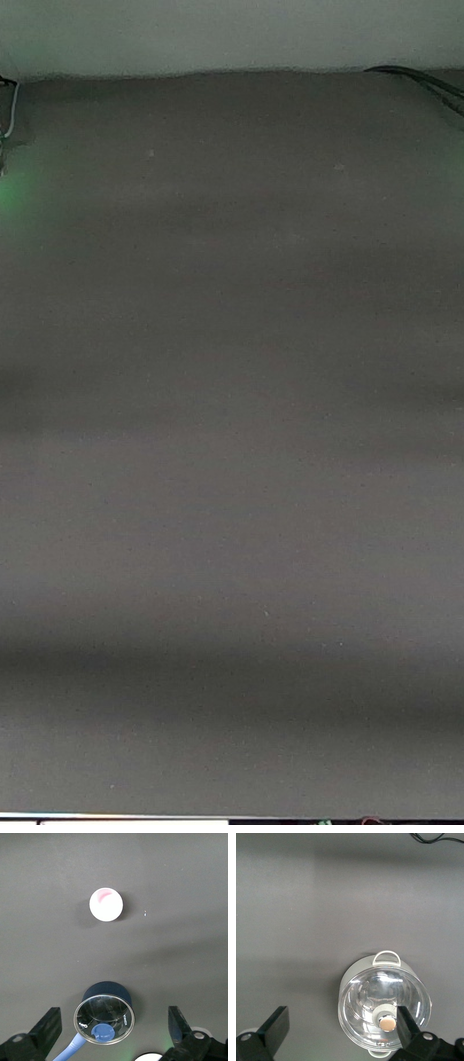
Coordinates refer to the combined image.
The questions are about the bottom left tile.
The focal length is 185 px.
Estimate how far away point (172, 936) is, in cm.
53.5
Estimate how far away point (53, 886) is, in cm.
48.0
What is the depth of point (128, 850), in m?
0.461
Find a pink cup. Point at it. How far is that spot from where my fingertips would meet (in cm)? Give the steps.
Where the fingertips would meet: pixel (115, 1018), depth: about 16.4 cm
Pink cup: pixel (106, 905), depth: about 48.2 cm
Forward = object depth - fingertip depth = 48.2 - 16.4 = 31.8 cm
Right of the fingertips: about -4.4 cm
Down from the fingertips: about -17.6 cm
Total distance = sqrt(forward^2 + right^2 + down^2) = sqrt(31.8^2 + (-4.4)^2 + (-17.6)^2) = 36.6 cm
